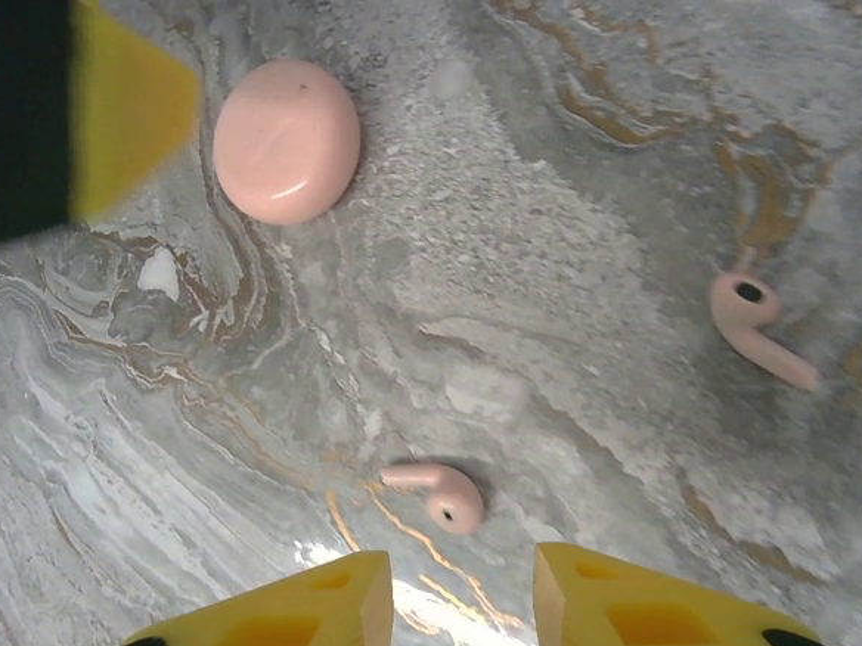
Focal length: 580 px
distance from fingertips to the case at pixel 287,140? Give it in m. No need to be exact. 0.13 m.
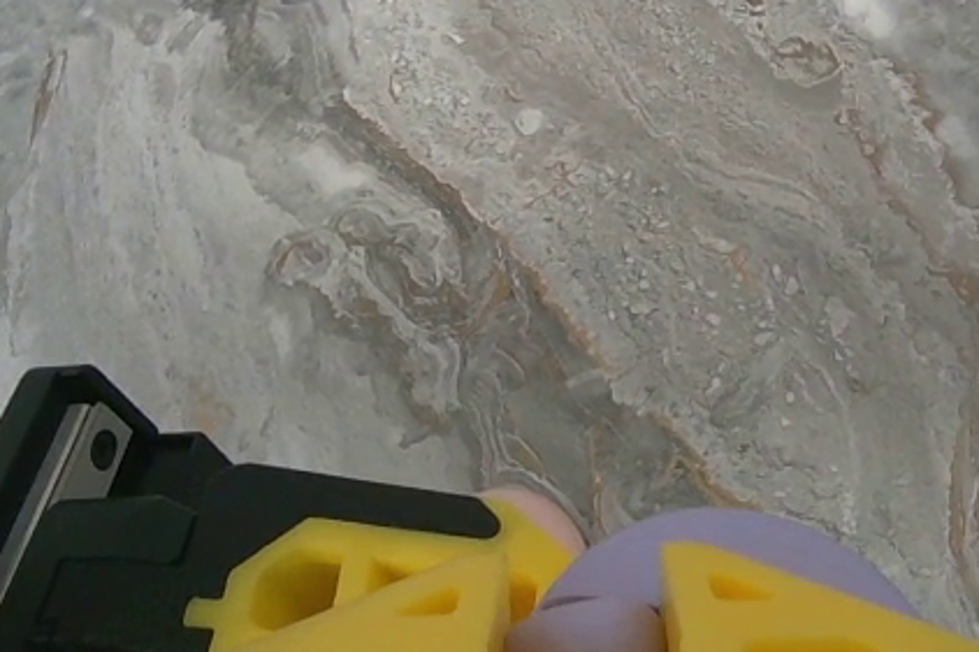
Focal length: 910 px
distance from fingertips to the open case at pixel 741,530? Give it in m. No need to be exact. 0.02 m.
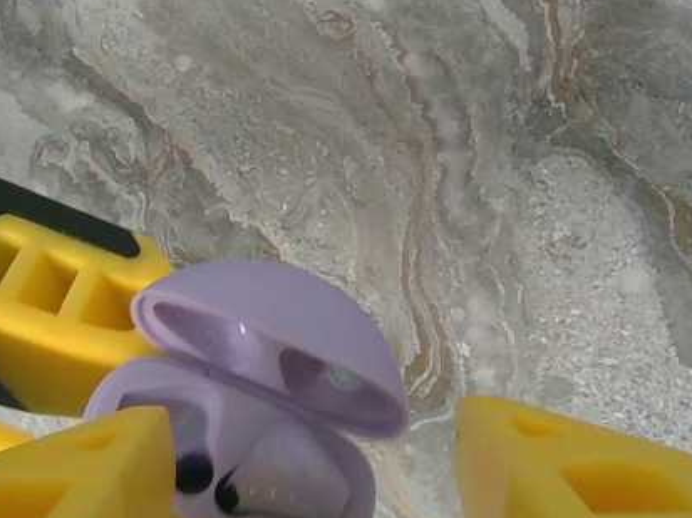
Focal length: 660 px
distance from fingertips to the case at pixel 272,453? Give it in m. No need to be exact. 0.01 m.
